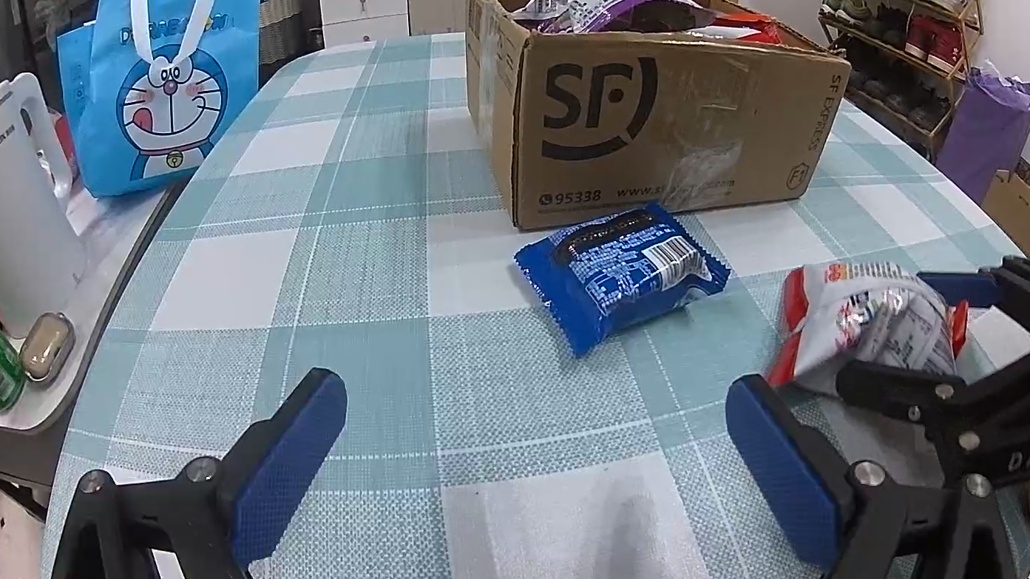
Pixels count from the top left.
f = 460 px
width of the blue biscuit packet at 622,274 in scene ... 6.0 cm
measured distance the SF cardboard box at 665,126 to the blue cartoon tote bag at 163,90 ... 62.5 cm
the blue biscuit packet at 622,274 length estimate ... 8.7 cm
